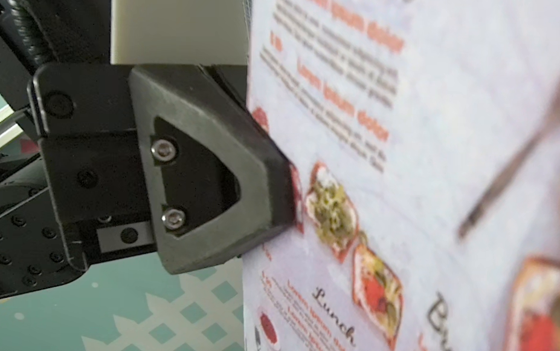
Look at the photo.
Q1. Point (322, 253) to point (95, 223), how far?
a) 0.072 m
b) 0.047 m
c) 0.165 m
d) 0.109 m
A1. d

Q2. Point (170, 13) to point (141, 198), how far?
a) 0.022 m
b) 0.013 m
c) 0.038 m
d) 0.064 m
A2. d

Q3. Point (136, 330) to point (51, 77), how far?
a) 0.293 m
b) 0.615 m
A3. b

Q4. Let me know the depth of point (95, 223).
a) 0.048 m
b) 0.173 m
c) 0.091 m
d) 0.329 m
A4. b

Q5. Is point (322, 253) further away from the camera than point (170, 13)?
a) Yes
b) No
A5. b

